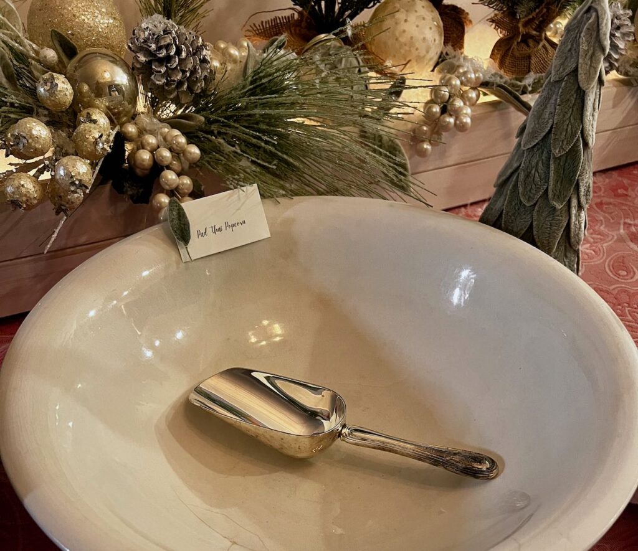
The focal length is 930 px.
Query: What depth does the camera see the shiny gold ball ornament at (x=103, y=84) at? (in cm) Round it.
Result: 81 cm.
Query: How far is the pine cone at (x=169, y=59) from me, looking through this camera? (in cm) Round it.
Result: 82 cm.
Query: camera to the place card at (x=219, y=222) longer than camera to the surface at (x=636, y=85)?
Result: No.
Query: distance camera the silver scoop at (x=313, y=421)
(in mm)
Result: 736 mm.
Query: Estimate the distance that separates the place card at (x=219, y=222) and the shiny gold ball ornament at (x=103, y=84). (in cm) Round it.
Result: 16 cm.
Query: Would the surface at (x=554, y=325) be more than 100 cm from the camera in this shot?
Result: No.
